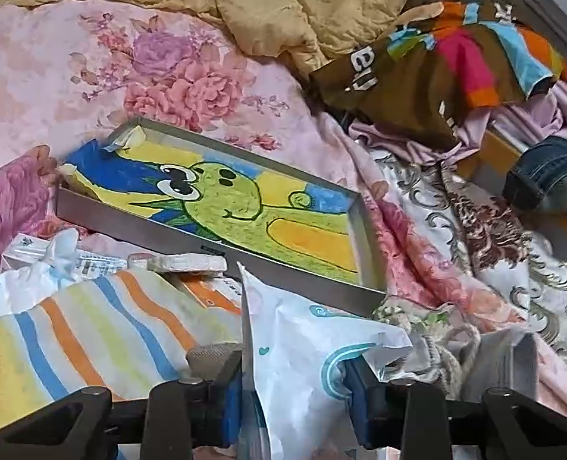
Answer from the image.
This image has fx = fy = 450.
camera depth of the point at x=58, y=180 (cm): 40.5
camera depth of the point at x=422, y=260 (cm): 57.0
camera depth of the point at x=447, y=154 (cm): 77.6
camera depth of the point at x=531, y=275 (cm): 55.4
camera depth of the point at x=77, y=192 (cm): 40.7
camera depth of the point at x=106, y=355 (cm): 25.1
